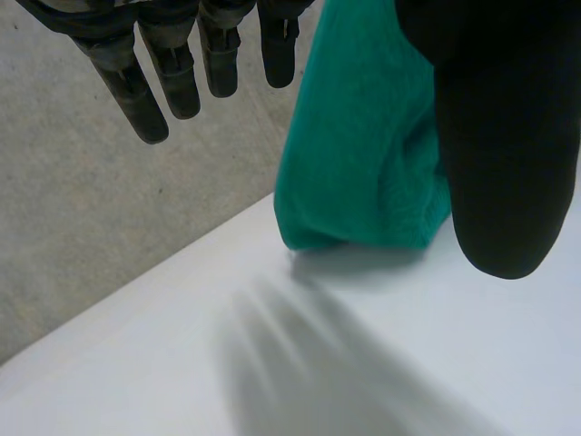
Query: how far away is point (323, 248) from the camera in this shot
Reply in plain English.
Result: Along the camera's viewing axis, point (323, 248) is 39.2 centimetres out.
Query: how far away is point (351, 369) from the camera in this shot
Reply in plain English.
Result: Point (351, 369) has a depth from the camera of 23.8 centimetres.
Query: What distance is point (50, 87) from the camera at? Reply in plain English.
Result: The camera depth at point (50, 87) is 49.0 centimetres.
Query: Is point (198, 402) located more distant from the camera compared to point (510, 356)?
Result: Yes.
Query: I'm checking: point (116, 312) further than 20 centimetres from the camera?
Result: Yes.
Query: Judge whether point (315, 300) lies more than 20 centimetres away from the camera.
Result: Yes.
